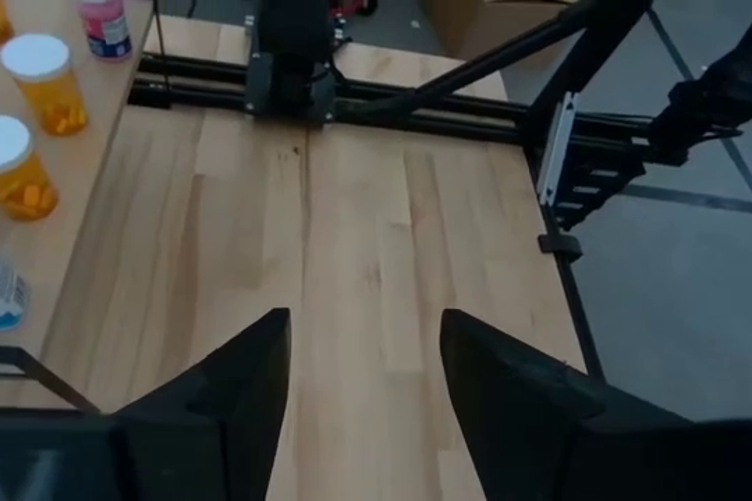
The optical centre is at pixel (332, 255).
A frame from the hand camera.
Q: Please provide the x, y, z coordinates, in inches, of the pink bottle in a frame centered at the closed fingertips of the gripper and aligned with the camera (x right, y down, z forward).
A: -8.2, -9.0, 11.6
